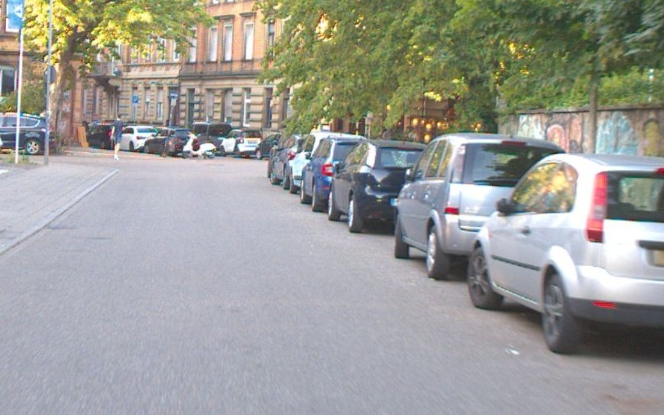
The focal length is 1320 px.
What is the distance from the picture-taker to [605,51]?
19379 mm

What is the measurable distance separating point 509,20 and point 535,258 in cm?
1052

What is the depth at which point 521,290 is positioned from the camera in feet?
37.4

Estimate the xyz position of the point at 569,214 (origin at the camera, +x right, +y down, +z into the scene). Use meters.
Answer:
(1.81, 0.05, 10.33)

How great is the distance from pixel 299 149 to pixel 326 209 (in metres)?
6.40

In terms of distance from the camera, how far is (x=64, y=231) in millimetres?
19768

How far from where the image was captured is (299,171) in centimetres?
3337

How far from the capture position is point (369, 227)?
23.1m

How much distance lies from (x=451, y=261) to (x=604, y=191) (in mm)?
4951

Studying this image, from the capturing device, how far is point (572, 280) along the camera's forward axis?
32.2 feet

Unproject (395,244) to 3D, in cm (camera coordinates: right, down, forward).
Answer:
(94, 51, 1972)

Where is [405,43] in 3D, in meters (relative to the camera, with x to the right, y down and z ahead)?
(1.93, -4.09, 34.73)

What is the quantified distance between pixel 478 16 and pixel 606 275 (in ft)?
39.4

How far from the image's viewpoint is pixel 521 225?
37.5 feet

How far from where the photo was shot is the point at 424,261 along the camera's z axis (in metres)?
16.9

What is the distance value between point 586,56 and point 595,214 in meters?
10.1

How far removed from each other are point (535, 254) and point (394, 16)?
21.9 meters

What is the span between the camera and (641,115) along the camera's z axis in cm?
2293
